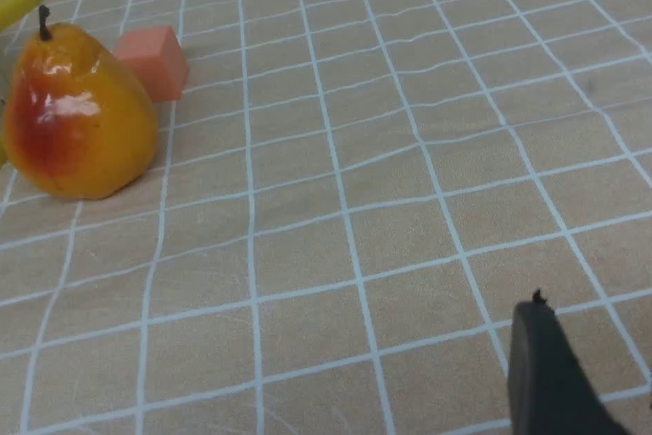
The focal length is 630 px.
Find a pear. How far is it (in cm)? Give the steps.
Pixel: (78, 117)
Opposite edges: (50, 194), (109, 52)
Size in pixels = √((109 − 50)² + (194 − 52)²) = 154 px
True size ≈ 8.6 cm
Depth = focal length × true size / size in pixels = 630 × 8.6 / 154 = 35.2 cm
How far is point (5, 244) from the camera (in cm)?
35.3
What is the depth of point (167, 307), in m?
0.303
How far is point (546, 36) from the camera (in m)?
0.425
